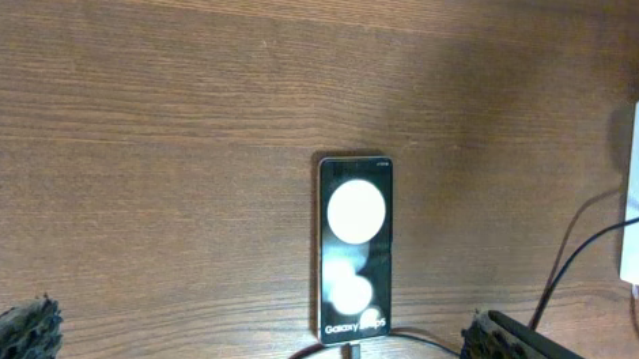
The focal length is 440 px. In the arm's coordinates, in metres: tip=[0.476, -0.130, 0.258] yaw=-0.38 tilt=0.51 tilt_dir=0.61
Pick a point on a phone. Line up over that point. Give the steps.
Phone: pixel (354, 193)
Where the gripper would land: (171, 206)
Gap right in the image ≈ 0.154 m
Gap up in the image ≈ 0.009 m
Image right, in the arm's axes = (cos(yaw), sin(yaw)) = (cos(-0.38), sin(-0.38)) = (0.929, -0.371)
Image up, in the arm's axes = (-sin(yaw), cos(yaw)) = (0.371, 0.929)
Move = gap right · image right + gap up · image up = 0.154 · (0.929, -0.371) + 0.009 · (0.371, 0.929) = (0.146, -0.049) m
New position = tip + move = (0.476, -0.130) + (0.146, -0.049) = (0.622, -0.179) m
Length of the move = √(0.146² + (-0.049)²) = 0.154 m
Lined up before moving (within 0.02 m)? 0.154 ≥ 0.02, so no
